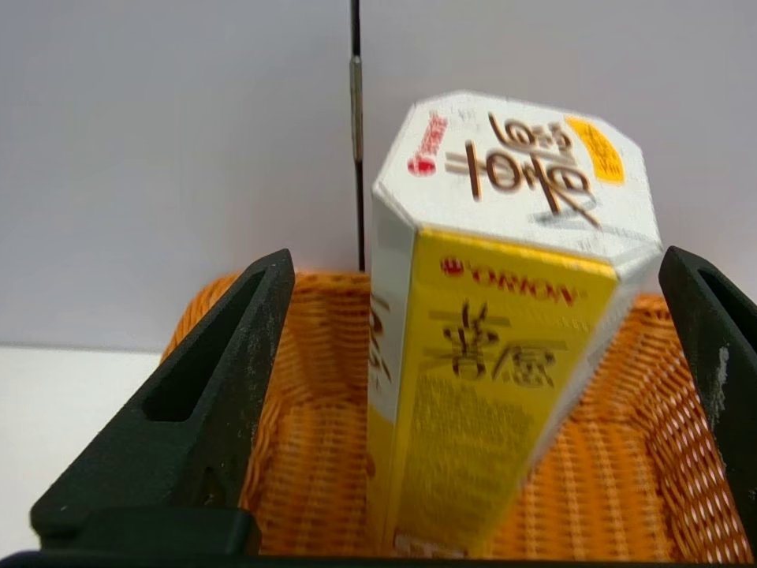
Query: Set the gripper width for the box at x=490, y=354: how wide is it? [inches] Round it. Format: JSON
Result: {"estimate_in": 2}
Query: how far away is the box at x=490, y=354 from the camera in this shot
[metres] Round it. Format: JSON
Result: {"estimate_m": 0.12}
